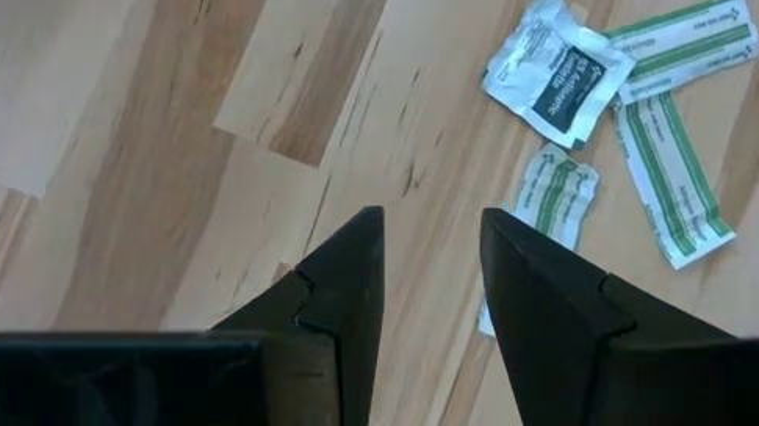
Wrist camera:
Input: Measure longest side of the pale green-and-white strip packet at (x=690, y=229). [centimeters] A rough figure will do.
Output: 8
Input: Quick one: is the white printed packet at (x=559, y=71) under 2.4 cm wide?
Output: No
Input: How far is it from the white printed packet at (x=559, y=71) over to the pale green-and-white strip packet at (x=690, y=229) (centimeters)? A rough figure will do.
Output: 10
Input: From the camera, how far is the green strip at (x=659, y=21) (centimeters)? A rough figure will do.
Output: 24
